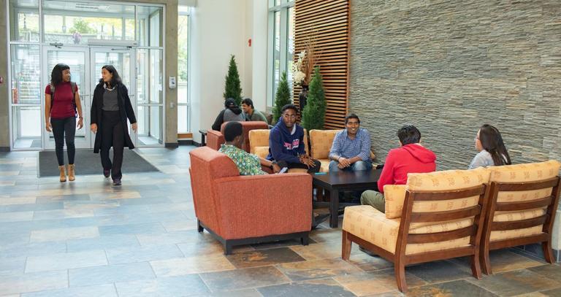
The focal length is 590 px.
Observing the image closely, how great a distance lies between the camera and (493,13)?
6305 millimetres

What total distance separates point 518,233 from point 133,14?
11.2 metres

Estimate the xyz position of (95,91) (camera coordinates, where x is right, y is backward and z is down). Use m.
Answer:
(-2.72, -8.70, -0.84)

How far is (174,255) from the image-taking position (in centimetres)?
541

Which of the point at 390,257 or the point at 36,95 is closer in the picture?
the point at 390,257

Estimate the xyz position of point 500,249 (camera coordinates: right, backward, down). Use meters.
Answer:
(2.15, -5.80, 1.00)

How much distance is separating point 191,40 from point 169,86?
1538mm

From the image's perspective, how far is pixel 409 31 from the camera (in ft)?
25.3

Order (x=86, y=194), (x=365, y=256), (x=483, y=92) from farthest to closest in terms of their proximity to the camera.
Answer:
(x=86, y=194), (x=483, y=92), (x=365, y=256)

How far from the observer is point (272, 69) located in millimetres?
13914

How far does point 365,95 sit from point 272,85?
5.31m

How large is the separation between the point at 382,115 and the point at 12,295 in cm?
553

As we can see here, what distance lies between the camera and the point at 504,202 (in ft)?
16.7

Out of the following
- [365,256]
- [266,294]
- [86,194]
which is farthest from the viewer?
[86,194]

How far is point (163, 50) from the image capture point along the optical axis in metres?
14.2

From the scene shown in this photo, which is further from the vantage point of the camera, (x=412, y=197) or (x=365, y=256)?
(x=365, y=256)

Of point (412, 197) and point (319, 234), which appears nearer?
point (412, 197)

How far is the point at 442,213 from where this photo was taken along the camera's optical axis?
15.2 feet

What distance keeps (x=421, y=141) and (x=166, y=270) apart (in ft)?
12.8

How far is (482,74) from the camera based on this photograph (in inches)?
255

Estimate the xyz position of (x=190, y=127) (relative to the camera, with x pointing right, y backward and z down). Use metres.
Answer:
(-2.37, -15.54, -0.56)

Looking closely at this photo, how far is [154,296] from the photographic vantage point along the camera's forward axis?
4.36 meters

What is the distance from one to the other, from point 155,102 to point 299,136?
776 centimetres
